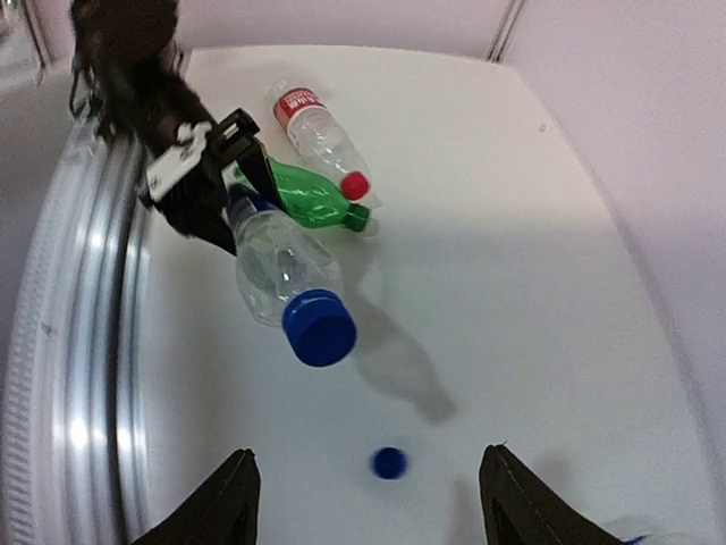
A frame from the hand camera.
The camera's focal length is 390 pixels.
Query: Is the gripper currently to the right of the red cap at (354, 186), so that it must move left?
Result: yep
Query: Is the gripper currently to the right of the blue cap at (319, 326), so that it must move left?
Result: yep
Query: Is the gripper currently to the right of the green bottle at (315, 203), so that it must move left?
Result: yep
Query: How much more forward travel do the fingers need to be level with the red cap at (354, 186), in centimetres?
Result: 37.1cm forward.
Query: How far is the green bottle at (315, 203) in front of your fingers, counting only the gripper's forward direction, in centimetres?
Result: Approx. 34.6cm.
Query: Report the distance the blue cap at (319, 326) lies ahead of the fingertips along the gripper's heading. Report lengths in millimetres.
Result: Roughly 73mm ahead of the tips.
